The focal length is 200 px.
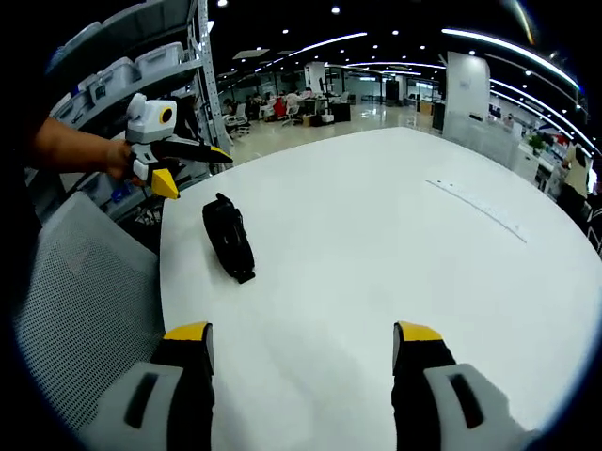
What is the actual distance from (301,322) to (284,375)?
2.38 inches

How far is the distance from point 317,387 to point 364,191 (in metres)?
0.348

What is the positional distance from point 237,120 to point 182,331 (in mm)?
5239

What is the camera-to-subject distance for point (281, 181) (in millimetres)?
448

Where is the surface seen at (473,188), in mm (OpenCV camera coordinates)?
(443, -116, 372)

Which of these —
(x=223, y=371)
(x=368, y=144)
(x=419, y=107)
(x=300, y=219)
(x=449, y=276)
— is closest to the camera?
(x=223, y=371)

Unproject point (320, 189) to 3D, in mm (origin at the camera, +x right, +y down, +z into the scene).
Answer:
(32, -90, 404)

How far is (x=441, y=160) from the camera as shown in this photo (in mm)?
513

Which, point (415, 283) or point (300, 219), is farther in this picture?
point (300, 219)

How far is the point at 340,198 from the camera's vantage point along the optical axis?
0.367 m

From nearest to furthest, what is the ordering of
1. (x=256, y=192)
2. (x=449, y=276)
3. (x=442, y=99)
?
(x=449, y=276)
(x=256, y=192)
(x=442, y=99)

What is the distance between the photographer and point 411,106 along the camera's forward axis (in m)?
4.716

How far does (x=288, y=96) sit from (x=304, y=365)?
5.296m

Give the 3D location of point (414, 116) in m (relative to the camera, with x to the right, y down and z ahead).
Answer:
(3.173, -3.355, 4.406)

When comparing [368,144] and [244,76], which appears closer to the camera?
[368,144]

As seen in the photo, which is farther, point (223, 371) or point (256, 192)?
point (256, 192)

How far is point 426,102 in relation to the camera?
4.156 m

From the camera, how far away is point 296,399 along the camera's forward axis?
0.431 ft

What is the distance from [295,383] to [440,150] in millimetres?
838

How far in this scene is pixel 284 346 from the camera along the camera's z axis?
17.5 cm

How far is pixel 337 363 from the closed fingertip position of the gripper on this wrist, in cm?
7.4

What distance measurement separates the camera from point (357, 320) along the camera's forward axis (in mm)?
188

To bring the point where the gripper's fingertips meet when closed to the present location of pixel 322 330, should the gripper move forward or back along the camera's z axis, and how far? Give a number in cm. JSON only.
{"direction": "forward", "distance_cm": 6.0}

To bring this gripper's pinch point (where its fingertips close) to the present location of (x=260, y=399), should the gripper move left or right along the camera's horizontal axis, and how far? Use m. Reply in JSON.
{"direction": "left", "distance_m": 0.045}

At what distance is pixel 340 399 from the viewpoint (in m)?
0.128

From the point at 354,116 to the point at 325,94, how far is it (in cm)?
94.4

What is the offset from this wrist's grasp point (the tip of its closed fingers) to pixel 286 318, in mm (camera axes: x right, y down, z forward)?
(-24, 30, 75)
